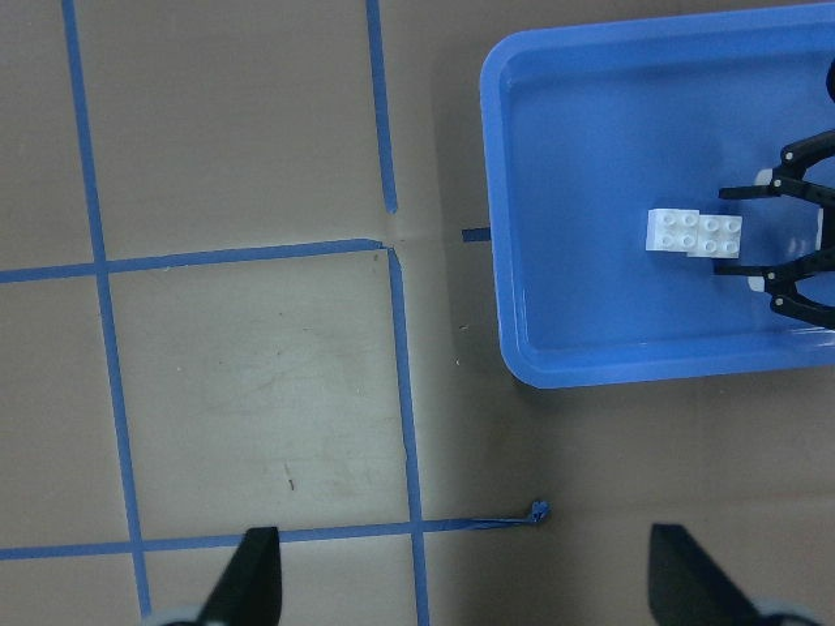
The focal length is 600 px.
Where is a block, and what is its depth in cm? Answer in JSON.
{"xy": [671, 227], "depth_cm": 46.2}
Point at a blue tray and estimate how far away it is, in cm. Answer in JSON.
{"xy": [616, 120], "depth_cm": 47.4}
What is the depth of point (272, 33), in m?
0.475
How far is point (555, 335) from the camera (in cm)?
49.2
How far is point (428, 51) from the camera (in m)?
0.474
